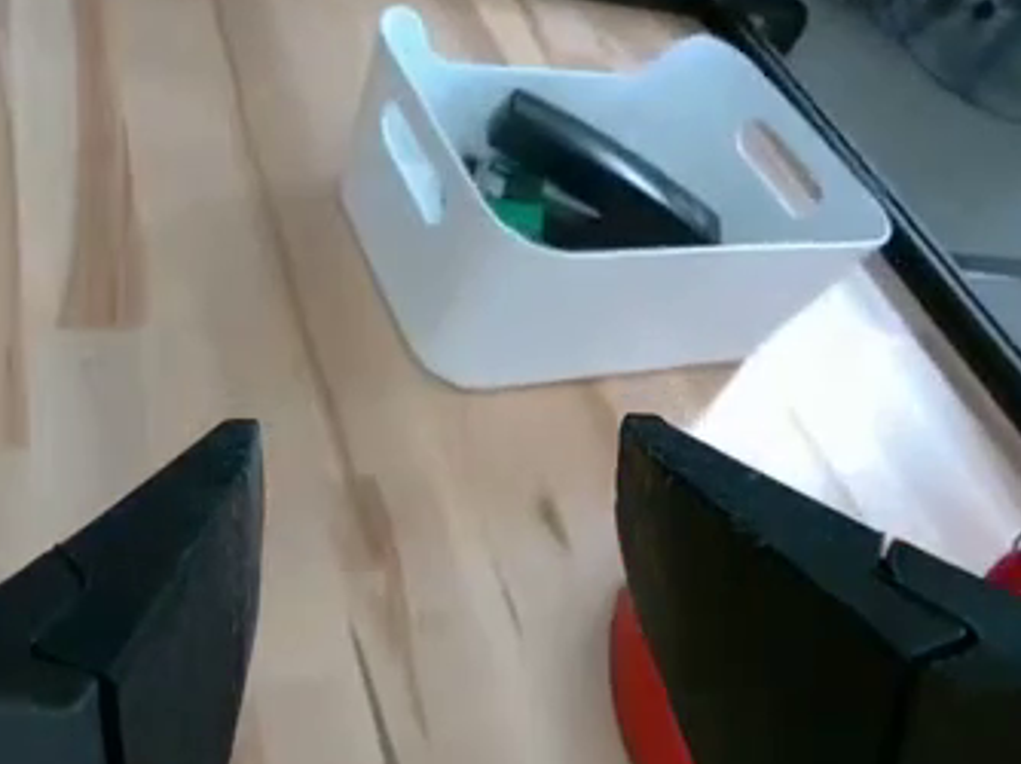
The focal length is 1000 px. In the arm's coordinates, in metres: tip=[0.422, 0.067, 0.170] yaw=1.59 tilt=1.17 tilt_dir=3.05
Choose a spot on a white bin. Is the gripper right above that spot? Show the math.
White bin: pixel (518, 313)
Spot straight below the gripper: below the image
Offset right in the image ≈ 0.078 m
Offset up in the image ≈ 0.178 m
Image right, in the arm's axes = (cos(yaw), sin(yaw)) = (cos(1.59), sin(1.59)) = (-0.019, 1.000)
Image up, in the arm's axes = (-sin(yaw), cos(yaw)) = (-1.000, -0.019)
Move = offset right × image right + offset up × image up = 0.078 × (-0.019, 1.000) + 0.178 × (-1.000, -0.019) = (-0.179, 0.075) m
New position = tip + move = (0.422, 0.067) + (-0.179, 0.075) = (0.243, 0.142) m
Length of the move = √((-0.179)² + 0.075²) = 0.194 m
Lined up (within 0.02 m)? 0.194 ≥ 0.02, so no
